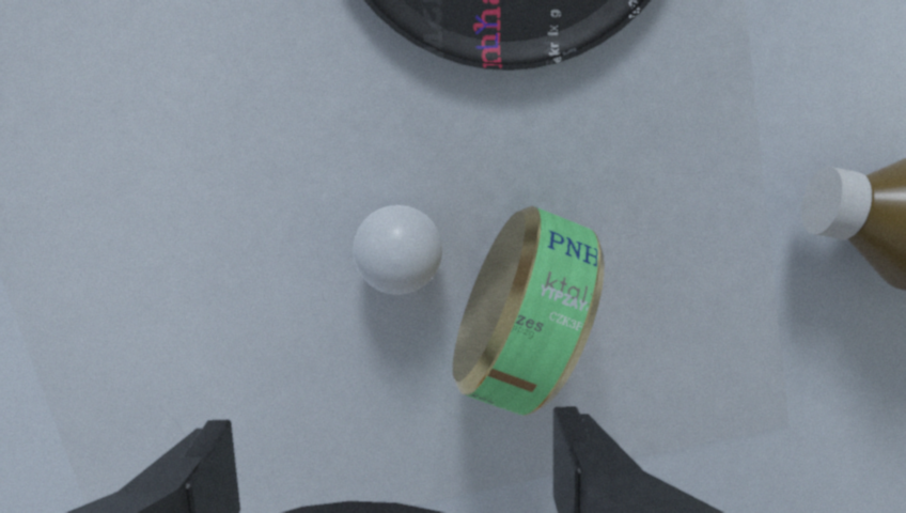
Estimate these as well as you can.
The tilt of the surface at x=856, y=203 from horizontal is 10°.
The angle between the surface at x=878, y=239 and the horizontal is 50°.
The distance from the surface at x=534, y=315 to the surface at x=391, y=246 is 7.2 centimeters.
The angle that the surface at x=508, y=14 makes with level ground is 0°.
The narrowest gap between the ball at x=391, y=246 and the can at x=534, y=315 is 2.1 centimeters.
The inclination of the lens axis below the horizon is 76°.
